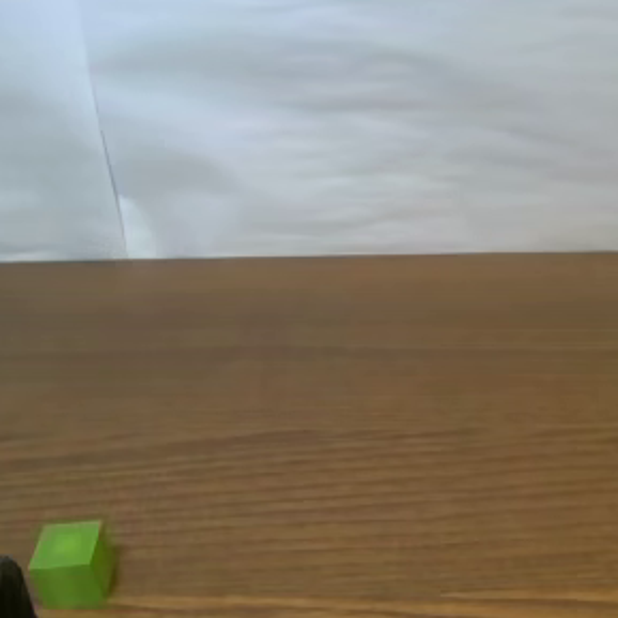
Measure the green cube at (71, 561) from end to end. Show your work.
Physical size ≈ 3.6 cm
Edges: (71, 522), (71, 606)
Apparent size = 606 - 522 = 84 px
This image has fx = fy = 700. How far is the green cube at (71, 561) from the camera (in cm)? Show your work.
Distance = focal length × physical size / apparent size = 700 × 3.6 / 84 = 30.0 cm
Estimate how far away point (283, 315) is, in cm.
54.3
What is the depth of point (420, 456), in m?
0.394
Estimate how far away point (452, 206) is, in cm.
61.4
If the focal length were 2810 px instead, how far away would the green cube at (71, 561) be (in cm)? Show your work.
Distance = focal length × physical size / apparent size = 2810 × 3.6 / 84 = 120.4 cm
